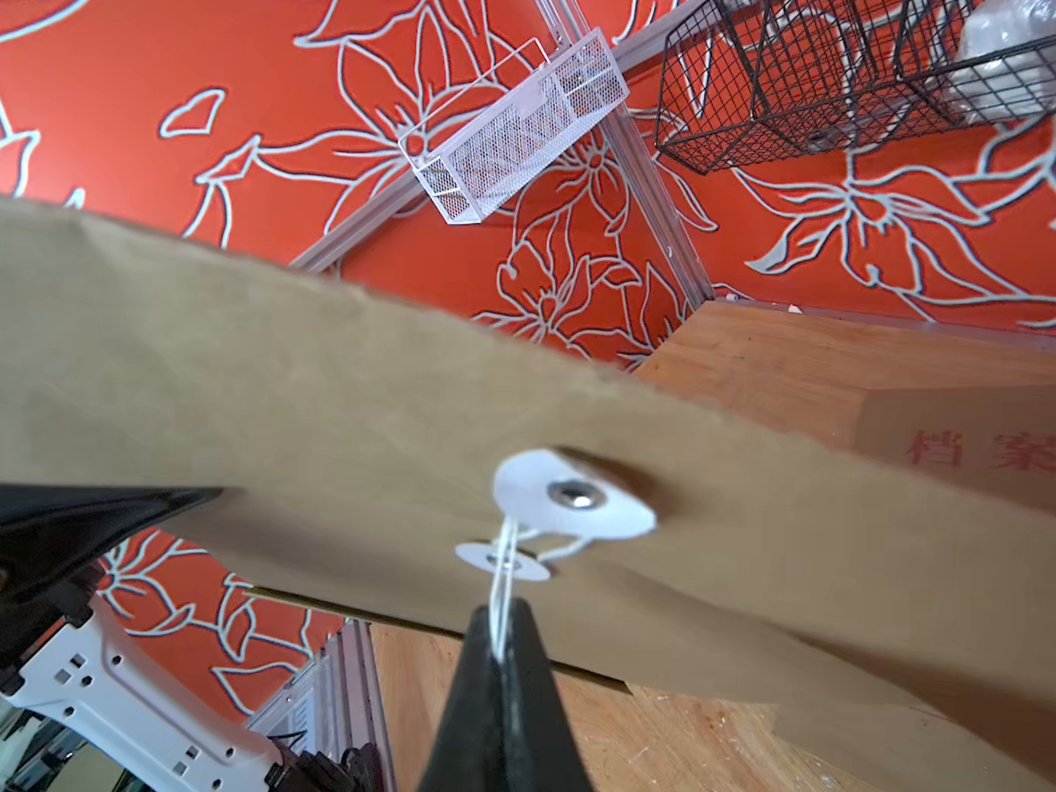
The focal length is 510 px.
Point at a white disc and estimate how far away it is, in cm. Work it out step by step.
Pixel: (550, 489)
Edge pixels: (497, 472), (650, 530)
Size in pixels = √((650 - 497)² + (530 - 472)²) = 164 px
Physical size ≈ 2.4 cm
Distance = focal length × physical size / size in pixels = 510 × 2.4 / 164 = 7.5 cm
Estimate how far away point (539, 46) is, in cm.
70.9
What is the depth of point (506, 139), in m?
0.584
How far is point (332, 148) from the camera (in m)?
0.664
